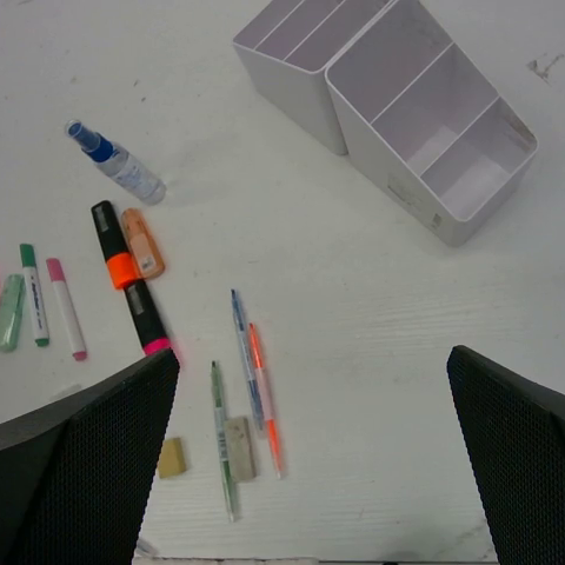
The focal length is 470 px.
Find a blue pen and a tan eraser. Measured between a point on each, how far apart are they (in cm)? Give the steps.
Blue pen: at (240, 326), depth ≈ 45.5 cm
Tan eraser: at (234, 429), depth ≈ 42.7 cm
Gap in the image plane ≈ 9.2 cm
Depth gap = 45.5 − 42.7 = 2.8 cm
Total distance = √(gap in the image plane² + depth gap²) = √(9.2² + 2.8²) = 9.6 cm
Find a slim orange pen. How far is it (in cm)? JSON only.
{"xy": [261, 377], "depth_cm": 43.9}
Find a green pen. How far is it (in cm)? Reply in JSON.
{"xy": [217, 389], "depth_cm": 44.3}
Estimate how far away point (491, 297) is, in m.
0.417
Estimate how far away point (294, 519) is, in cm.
40.6
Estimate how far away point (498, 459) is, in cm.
11.0
